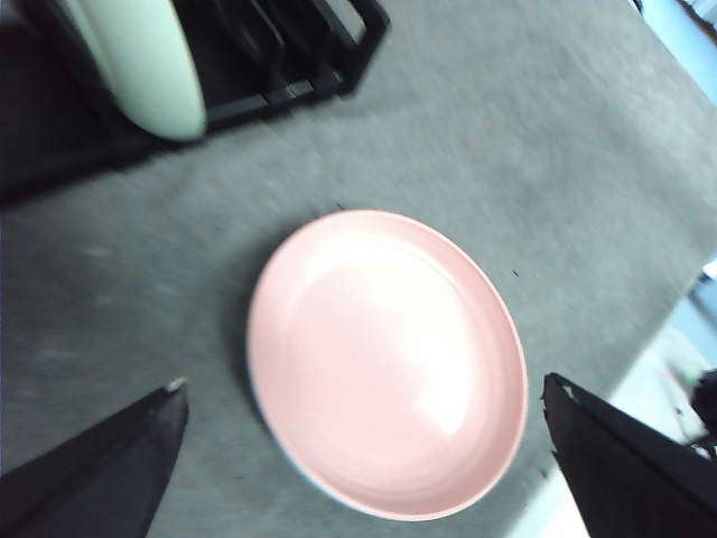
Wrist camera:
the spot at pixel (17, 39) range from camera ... 33 cm
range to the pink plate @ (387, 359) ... 36 cm
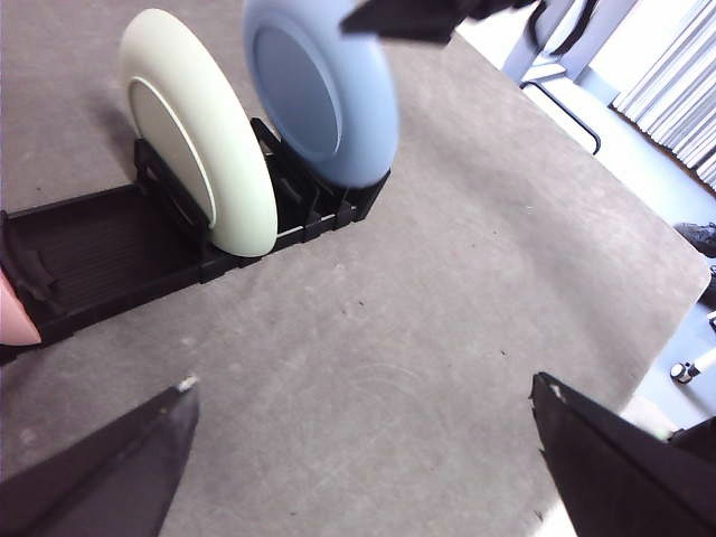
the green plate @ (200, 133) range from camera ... 33 cm
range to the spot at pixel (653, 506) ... 8 cm
